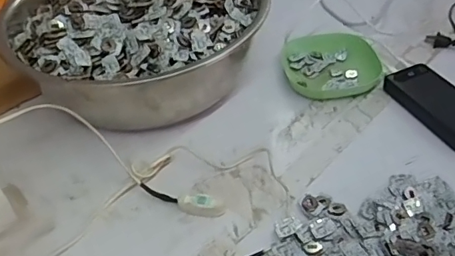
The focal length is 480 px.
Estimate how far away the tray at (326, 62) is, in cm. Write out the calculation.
Edge pixels: (283, 72), (380, 60)
True span ≈ 15.0 cm
Apparent span = sqrt((380 - 283)^2 + (72 - 60)^2) = 98 px
Depth = focal length * true span / apparent span = 480 * 15.0 / 98 = 73.5 cm
